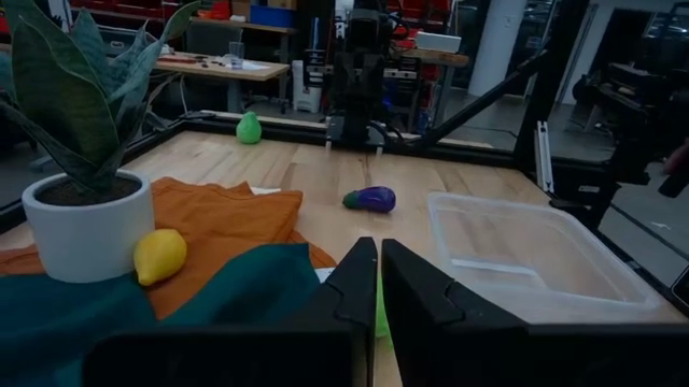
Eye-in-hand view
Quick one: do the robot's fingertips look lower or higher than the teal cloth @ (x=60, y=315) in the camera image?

In the camera image, the robot's fingertips appear higher than the teal cloth @ (x=60, y=315).

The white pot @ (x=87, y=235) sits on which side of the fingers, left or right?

Going by the photo, left.

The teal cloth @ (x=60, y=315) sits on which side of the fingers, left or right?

Going by the photo, left.

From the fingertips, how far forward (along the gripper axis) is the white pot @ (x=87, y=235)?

Estimated 17.1 cm.

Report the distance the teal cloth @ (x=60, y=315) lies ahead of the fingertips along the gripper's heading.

I'd say 12.9 cm.

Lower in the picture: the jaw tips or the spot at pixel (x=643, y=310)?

The spot at pixel (x=643, y=310) is lower in the picture.

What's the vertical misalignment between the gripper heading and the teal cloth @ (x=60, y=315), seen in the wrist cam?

12.8 cm down in the tool frame.

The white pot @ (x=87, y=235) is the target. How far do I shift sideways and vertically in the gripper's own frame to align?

Move the gripper 23.4 cm left and 7.8 cm down.

